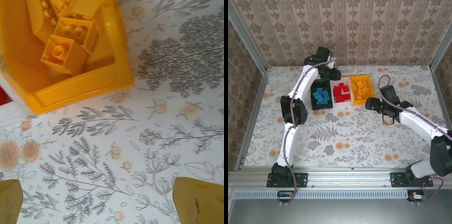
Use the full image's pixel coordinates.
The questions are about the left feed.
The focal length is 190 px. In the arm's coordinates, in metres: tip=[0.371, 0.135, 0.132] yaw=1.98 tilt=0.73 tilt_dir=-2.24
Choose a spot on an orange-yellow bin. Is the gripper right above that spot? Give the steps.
Orange-yellow bin: at (79, 89)
Going straight down, the gripper lands at: (140, 167)
Offset right in the image ~ -0.049 m
Offset up in the image ~ 0.080 m
Image right, in the arm's axes = (cos(yaw), sin(yaw)) = (cos(1.98), sin(1.98)) = (-0.398, 0.917)
Image up, in the arm's axes = (-sin(yaw), cos(yaw)) = (-0.917, -0.398)
Move = offset right * image right + offset up * image up = -0.049 * (-0.398, 0.917) + 0.080 * (-0.917, -0.398) = (-0.054, -0.077) m
Goal = tip + move = (0.371, 0.135) + (-0.054, -0.077) = (0.317, 0.058) m
Distance to move = sqrt((-0.054)**2 + (-0.077)**2) = 0.094 m
Lined up (within 0.02 m)? 0.094 >= 0.02, so no
